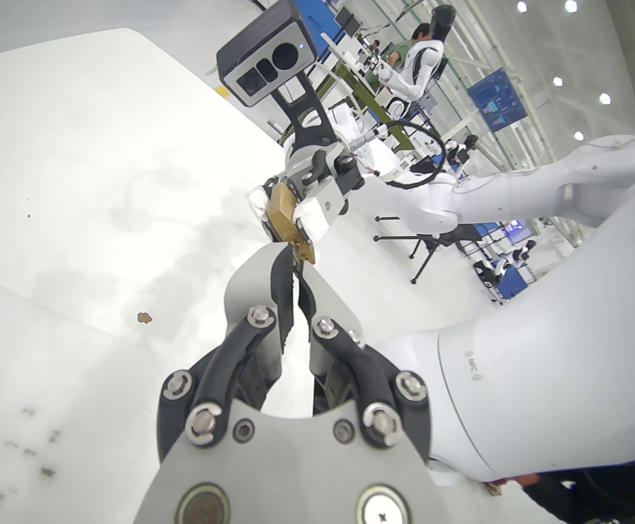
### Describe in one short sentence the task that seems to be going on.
Two robot grippers are working together on a small brass-coloured object.

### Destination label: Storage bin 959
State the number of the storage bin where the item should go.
959

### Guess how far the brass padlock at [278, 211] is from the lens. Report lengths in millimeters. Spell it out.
One hundred twenty-six millimetres.

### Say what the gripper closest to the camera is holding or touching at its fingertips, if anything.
a small brass-coloured piece, partly hidden

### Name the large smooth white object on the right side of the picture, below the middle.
a white robot arm

